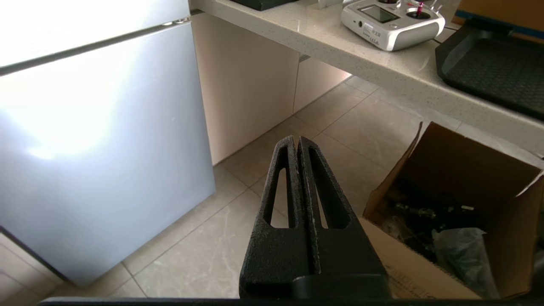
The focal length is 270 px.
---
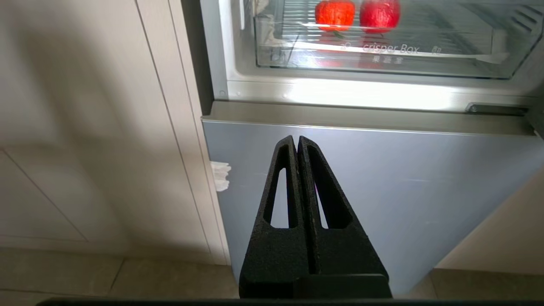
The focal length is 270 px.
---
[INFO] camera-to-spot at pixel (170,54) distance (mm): 472
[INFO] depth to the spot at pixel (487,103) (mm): 477
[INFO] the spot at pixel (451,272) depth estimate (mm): 1011
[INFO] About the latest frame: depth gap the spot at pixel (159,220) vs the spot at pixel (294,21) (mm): 335
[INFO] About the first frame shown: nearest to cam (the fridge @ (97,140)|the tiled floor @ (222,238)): fridge
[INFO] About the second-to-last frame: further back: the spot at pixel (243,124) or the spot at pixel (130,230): spot at pixel (243,124)
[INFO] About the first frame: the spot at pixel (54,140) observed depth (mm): 630
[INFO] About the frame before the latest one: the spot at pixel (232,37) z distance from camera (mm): 957
